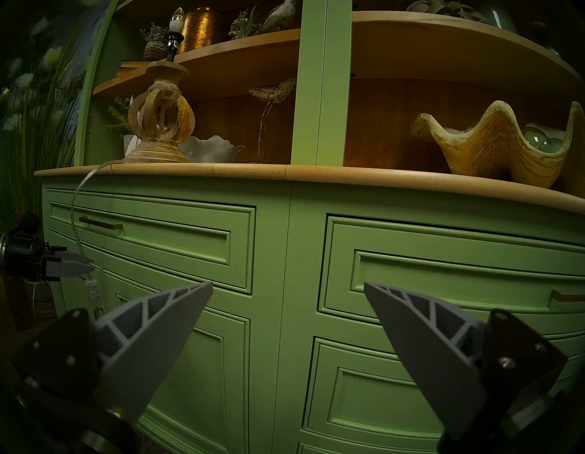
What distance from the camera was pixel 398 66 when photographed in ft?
1.74

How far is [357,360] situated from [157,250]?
1.260 feet

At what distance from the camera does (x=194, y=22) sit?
609 millimetres

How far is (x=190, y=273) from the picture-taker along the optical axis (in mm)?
376

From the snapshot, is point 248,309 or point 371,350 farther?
point 248,309

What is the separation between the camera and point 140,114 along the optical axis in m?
0.40

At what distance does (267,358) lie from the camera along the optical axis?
34.5cm

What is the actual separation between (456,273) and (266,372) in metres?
0.32

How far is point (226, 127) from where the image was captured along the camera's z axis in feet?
2.62

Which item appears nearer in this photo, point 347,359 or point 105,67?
point 347,359

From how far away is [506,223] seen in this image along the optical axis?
21.9cm

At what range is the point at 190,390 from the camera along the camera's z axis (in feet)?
1.40

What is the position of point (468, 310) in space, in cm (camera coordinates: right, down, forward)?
(22.4, 10.7, 24.2)

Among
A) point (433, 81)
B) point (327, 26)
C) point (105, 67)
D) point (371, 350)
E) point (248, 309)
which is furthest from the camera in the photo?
point (105, 67)

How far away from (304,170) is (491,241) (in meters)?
0.24

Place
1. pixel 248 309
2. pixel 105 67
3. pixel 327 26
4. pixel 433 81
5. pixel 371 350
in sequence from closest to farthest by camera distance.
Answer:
pixel 371 350
pixel 248 309
pixel 327 26
pixel 433 81
pixel 105 67

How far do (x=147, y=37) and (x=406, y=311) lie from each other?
3.577 ft

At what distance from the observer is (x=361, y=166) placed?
0.67 m

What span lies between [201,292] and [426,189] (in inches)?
9.58

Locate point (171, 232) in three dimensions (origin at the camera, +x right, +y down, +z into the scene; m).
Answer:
(-0.211, 0.013, 0.387)

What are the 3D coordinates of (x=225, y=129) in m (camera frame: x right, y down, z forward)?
(-0.236, -0.354, 0.801)

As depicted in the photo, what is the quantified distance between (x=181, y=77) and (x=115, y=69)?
613 millimetres

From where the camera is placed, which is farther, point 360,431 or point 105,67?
point 105,67
